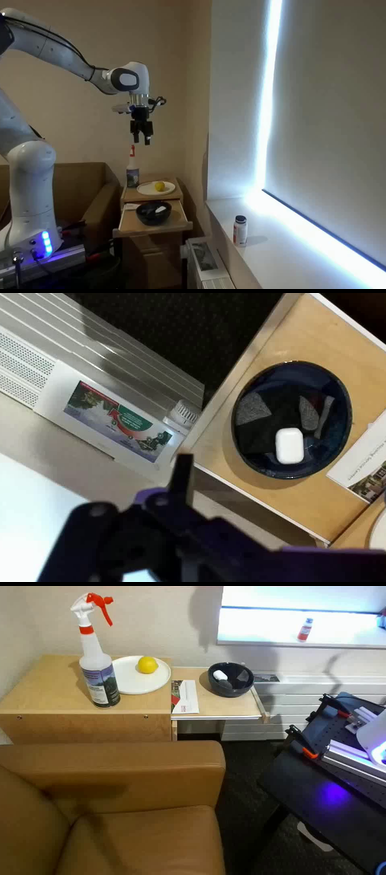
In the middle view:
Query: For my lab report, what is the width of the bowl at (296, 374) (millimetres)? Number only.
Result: 195
